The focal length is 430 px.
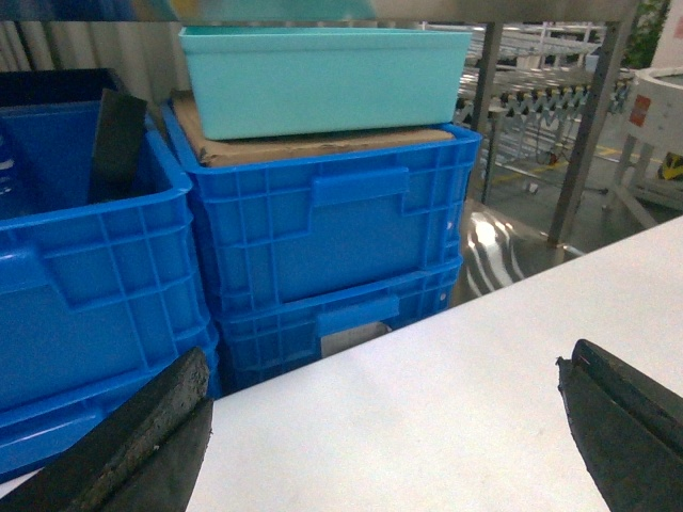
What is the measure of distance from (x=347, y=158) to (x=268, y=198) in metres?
0.084

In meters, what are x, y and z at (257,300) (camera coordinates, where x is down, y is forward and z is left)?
(0.036, 0.449, 0.097)

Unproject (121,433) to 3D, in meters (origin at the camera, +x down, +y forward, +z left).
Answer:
(0.028, 0.072, 0.039)

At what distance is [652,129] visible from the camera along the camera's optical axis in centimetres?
175.6

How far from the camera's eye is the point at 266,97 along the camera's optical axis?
0.444 m

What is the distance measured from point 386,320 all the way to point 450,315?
80mm

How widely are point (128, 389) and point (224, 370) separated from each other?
127mm

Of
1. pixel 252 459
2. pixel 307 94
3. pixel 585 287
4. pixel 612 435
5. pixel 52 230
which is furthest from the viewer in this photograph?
pixel 585 287

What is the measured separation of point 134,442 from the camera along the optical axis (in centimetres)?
7.2

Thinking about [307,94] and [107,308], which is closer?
[107,308]

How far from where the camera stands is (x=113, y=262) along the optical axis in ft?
1.047

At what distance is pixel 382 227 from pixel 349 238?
41mm

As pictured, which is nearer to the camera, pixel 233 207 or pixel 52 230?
pixel 52 230

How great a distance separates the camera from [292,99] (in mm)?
454

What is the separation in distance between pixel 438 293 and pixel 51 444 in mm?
431

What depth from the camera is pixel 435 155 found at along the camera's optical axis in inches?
18.19

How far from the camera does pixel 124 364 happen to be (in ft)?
1.204

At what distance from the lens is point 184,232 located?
0.341 meters

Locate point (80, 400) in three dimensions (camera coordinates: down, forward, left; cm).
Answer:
(11.0, 34.9, 22.0)

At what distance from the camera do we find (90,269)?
31.6 centimetres

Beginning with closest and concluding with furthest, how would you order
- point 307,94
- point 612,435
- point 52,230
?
point 612,435
point 52,230
point 307,94

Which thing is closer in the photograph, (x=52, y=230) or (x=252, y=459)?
(x=52, y=230)

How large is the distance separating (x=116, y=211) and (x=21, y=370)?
149 mm
